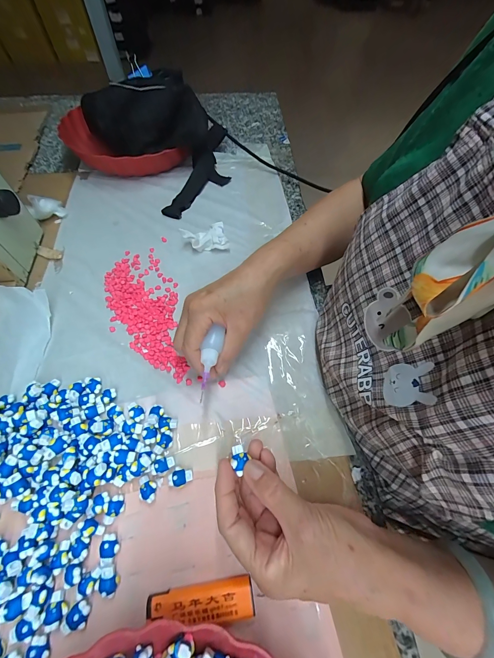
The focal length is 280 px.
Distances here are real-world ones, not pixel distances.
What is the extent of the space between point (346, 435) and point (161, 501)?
18.8cm

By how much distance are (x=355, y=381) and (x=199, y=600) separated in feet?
0.682

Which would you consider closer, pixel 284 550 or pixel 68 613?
pixel 284 550

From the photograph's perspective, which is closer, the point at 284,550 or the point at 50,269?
the point at 284,550

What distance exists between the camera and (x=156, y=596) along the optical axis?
0.221m

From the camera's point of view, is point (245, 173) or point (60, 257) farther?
point (245, 173)

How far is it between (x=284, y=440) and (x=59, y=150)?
2.270ft

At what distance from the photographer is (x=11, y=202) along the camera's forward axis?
0.328m

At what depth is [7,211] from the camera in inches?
12.90

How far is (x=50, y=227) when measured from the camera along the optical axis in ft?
1.446

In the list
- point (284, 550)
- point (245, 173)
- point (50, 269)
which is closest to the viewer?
point (284, 550)

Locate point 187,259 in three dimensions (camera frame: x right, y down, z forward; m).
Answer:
(-0.085, -0.099, 0.395)

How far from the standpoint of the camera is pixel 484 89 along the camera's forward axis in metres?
0.187

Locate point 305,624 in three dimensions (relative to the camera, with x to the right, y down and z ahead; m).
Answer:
(0.044, 0.226, 0.219)

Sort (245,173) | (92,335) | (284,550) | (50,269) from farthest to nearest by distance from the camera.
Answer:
(245,173) → (50,269) → (92,335) → (284,550)

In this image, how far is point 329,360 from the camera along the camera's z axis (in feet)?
0.908

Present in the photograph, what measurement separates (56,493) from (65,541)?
4.0 cm

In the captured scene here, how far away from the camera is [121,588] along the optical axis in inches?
8.90

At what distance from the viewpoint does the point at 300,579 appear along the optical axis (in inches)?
7.15

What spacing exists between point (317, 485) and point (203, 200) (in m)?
0.437

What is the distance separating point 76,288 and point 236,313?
243 mm

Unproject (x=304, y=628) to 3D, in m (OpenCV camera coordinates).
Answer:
(0.043, 0.228, 0.218)

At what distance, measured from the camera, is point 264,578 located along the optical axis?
0.604 ft
